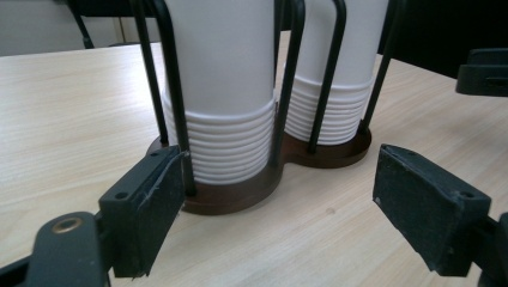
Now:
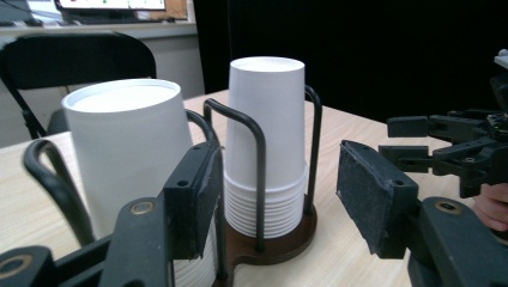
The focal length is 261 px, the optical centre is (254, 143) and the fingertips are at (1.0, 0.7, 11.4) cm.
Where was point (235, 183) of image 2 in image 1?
[301, 78]
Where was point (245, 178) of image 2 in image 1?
[312, 72]
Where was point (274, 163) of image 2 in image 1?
[347, 56]
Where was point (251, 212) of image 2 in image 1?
[310, 111]
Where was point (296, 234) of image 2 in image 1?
[349, 147]
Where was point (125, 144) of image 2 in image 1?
out of view
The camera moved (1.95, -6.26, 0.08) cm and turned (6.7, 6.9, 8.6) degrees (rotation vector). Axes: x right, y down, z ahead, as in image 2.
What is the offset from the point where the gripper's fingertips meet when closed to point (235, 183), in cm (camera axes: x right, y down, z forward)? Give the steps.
In image 1: (301, 78)
Lens distortion: small
With the camera's turn undone = (301, 78) rotated by (-6.7, -6.9, -8.6) degrees = (261, 106)
Shift in y = 106 - 183 = -77 px
Pixels from centre = 106 - 143 = -37 px
Depth = (focal length * move down - pixels from centre * move ahead) / shift = (261 * (-6.26) - (-37) * 0.08) / (-77) = (-1633.86 - (-2.96)) / (-77) = -1630.9 / (-77) = 21.2 cm
Right of the camera = (x - centre x) * depth / focal length = (235 - 254) * 21.2 / 261 = -1.5 cm
Down from the camera = (y - centre y) * depth / focal length = (183 - 143) * 21.2 / 261 = 3.2 cm
From the fingertips = (right, down, depth) - fingertips = (-1.5, 3.2, 21.2) - (1.0, 0.7, 11.4) = (-2.5, 2.5, 9.8) cm
Would closing now pinch that exact spot? no
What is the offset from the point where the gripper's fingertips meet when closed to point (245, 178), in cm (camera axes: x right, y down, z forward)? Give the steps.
In image 1: (312, 72)
Lens distortion: small
With the camera's turn undone = (312, 72) rotated by (-6.7, -6.9, -8.6) degrees = (270, 100)
Shift in y = 100 - 178 = -78 px
Pixels from centre = 100 - 143 = -43 px
Depth = (focal length * move down - pixels from centre * move ahead) / shift = (261 * (-6.26) - (-43) * 0.08) / (-78) = (-1633.86 - (-3.44)) / (-78) = -1630.42 / (-78) = 20.9 cm
Right of the camera = (x - centre x) * depth / focal length = (245 - 254) * 20.9 / 261 = -0.7 cm
Down from the camera = (y - centre y) * depth / focal length = (178 - 143) * 20.9 / 261 = 2.8 cm
From the fingertips = (right, down, depth) - fingertips = (-0.7, 2.8, 20.9) - (1.0, 0.7, 11.4) = (-1.7, 2.1, 9.5) cm
Would closing now pinch that exact spot? no
